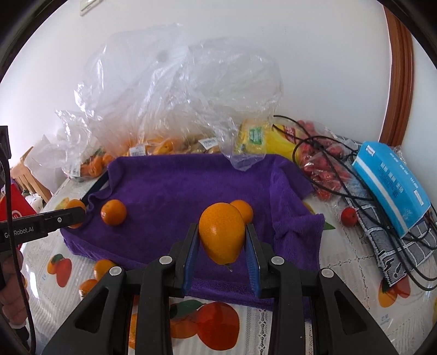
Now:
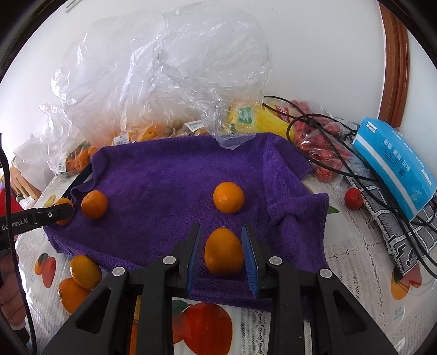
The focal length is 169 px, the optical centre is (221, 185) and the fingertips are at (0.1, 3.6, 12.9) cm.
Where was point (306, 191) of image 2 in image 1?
[306, 211]
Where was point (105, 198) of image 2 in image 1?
[124, 207]
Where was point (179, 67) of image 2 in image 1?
[197, 89]
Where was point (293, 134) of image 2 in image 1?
[298, 155]
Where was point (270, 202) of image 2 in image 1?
[275, 219]
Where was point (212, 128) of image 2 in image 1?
[227, 152]
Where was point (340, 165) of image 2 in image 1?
[339, 186]
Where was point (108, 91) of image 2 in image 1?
[127, 105]
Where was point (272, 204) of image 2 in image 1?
[277, 221]
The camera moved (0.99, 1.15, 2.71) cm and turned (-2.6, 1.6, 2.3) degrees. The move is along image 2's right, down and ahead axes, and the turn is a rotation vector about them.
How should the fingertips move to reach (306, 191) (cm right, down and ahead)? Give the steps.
Same point in image 1: (306, 211)
Lens distortion: too large to triangulate
Depth ≈ 14.8 cm
Right of the camera ≈ 8.2 cm
Down from the camera ≈ 0.5 cm
From the fingertips = (right, down, depth) - fingertips = (8.2, 0.5, 14.8) - (0.1, 3.6, 12.9) = (8.1, -3.1, 1.9) cm
Between the fingers? no
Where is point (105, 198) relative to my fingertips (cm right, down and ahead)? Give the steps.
Same point in image 1: (124, 207)
Lens distortion: too large to triangulate
Depth ≈ 19.1 cm
Right of the camera ≈ -15.9 cm
Down from the camera ≈ 1.8 cm
From the fingertips = (right, down, depth) - fingertips = (-15.9, 1.8, 19.1) - (0.1, 3.6, 12.9) = (-16.0, -1.8, 6.2) cm
Between the fingers? no
